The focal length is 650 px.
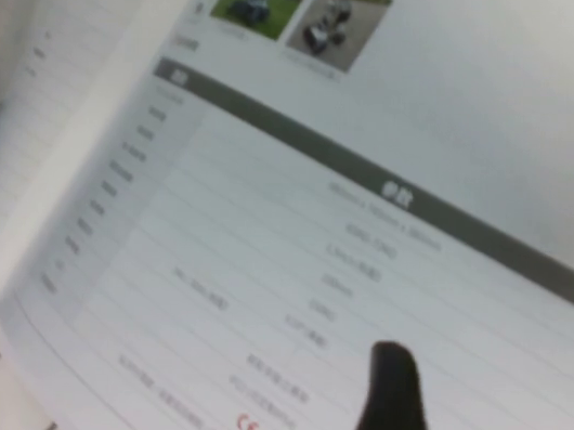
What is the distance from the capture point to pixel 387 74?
0.697ft

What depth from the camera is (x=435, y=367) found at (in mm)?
184

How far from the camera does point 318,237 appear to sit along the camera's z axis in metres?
0.209

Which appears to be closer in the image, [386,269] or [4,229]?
[386,269]

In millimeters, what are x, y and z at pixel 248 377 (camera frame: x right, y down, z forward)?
(-12, 51, 206)

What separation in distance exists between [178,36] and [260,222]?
86 mm

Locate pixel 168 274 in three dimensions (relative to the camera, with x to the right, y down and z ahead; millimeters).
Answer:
(-41, 21, 229)

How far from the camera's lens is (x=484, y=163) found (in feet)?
0.630

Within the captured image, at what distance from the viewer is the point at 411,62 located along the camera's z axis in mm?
210

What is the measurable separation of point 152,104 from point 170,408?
0.366 feet

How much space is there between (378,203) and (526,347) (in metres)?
0.059

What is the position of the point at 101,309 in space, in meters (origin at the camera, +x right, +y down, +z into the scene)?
(-0.067, 0.034, 0.238)

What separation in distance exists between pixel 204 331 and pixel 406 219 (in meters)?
0.076

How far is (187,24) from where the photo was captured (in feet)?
0.828

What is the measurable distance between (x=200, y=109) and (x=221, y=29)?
1.25 inches

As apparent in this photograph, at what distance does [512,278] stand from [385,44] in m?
0.086

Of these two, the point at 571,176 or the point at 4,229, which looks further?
the point at 4,229

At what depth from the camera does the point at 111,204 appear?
0.248 m

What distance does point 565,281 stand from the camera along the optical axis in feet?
0.577

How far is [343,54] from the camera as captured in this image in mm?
221
